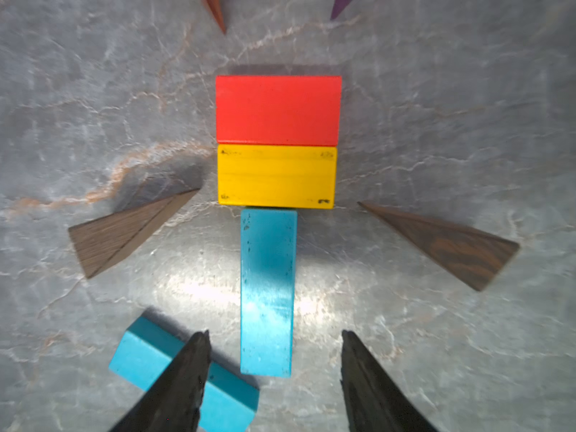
From this vantage point, how far off is the spot at pixel (56,358) (cm)? Reply in plain English.
The depth is 15.5 cm.
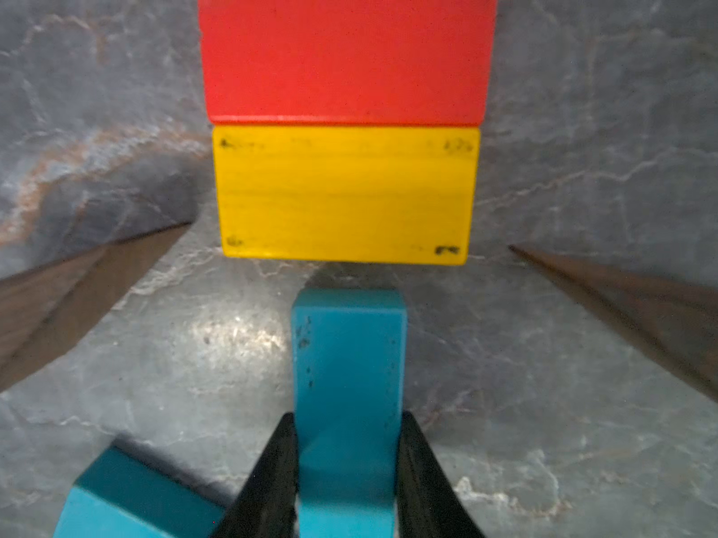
From this vantage point, how far off is the spot at pixel (153,474) (cm)? Reply in plain English.
The depth is 10.4 cm.
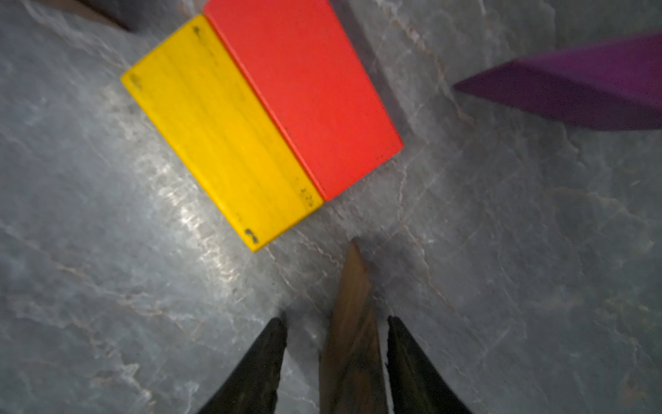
From this vantage point, how far off is the spot at pixel (158,218) (cm)? Reply in plain English.
The depth is 8.4 cm.
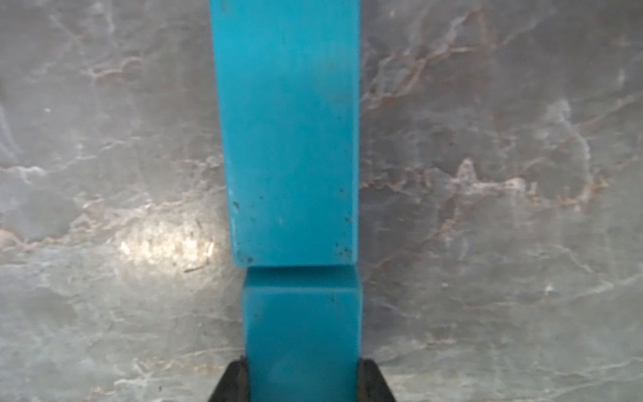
From this vantage point, how far off is the spot at pixel (11,181) (cm)? Reply in plain English.
The depth is 8.8 cm.
